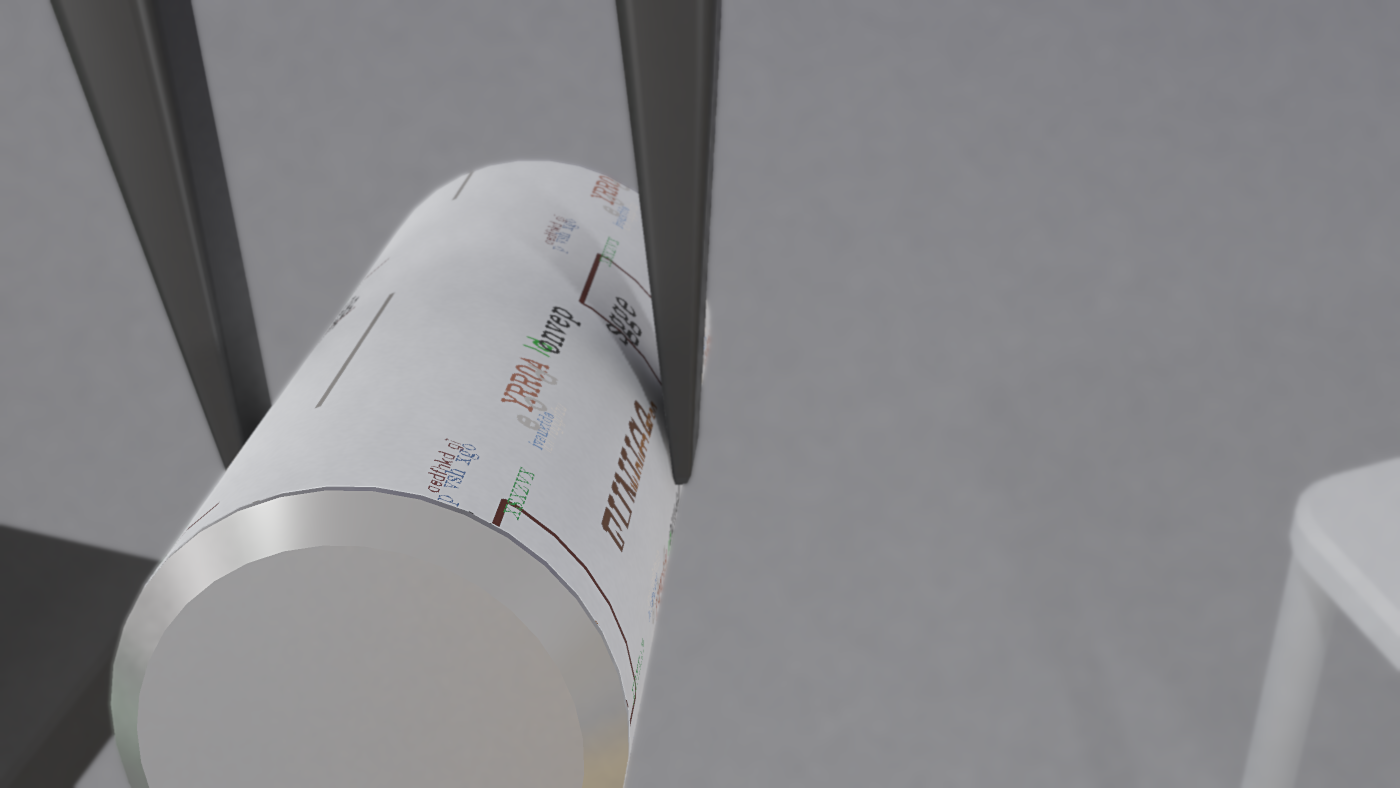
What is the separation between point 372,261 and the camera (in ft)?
7.025

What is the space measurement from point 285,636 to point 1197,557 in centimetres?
163.7

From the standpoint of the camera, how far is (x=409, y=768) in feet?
0.689

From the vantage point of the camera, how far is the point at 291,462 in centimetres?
21.4

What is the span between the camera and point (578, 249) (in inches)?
11.24

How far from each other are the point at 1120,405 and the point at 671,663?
532 millimetres

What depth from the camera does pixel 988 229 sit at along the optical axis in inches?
86.13

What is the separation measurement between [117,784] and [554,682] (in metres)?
1.451

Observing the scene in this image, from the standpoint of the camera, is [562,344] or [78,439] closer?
[562,344]

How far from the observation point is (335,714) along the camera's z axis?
0.684 ft

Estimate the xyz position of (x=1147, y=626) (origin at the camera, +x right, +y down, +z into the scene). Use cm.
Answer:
(36.2, 18.8, 170.5)

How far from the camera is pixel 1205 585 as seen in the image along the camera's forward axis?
5.724ft

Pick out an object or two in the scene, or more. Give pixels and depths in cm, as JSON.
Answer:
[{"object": "can", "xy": [432, 522], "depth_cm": 20.3}]

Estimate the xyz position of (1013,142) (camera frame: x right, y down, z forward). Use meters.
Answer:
(0.346, -0.278, 2.332)

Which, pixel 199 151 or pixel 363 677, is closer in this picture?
pixel 363 677

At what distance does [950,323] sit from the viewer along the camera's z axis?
205.1 centimetres

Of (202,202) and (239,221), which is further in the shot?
(239,221)

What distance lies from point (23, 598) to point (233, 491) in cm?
43.7
